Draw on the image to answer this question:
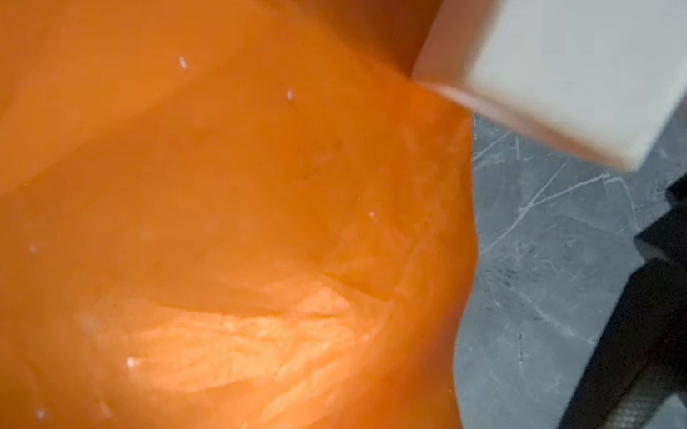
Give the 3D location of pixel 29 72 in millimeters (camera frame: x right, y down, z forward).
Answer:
(-38, -16, 66)

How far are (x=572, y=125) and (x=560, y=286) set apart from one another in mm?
265

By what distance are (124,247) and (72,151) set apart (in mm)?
13

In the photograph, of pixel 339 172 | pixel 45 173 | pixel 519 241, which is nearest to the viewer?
pixel 45 173

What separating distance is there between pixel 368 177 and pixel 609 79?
1.39 inches

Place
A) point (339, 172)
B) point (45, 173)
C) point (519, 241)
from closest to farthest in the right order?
point (45, 173) → point (339, 172) → point (519, 241)

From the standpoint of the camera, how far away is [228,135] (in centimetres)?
8.0

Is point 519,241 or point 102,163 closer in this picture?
point 102,163

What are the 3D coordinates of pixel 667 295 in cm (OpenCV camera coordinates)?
(6.5, 1.7, 12.6)

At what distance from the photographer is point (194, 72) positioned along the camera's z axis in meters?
0.08

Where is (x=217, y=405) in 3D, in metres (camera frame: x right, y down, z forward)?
(-0.020, 0.028, 0.084)

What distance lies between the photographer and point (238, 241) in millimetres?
81

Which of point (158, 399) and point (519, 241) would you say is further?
point (519, 241)

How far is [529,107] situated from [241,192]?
0.126 feet

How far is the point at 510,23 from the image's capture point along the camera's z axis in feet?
0.24

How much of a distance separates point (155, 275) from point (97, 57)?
27 millimetres

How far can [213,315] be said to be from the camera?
0.08 m

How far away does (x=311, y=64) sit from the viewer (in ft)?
0.30

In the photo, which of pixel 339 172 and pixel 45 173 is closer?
pixel 45 173

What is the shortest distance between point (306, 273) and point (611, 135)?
4.3cm

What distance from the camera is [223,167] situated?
7.9cm

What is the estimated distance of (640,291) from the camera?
13.1 centimetres

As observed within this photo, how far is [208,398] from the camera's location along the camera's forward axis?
0.271ft
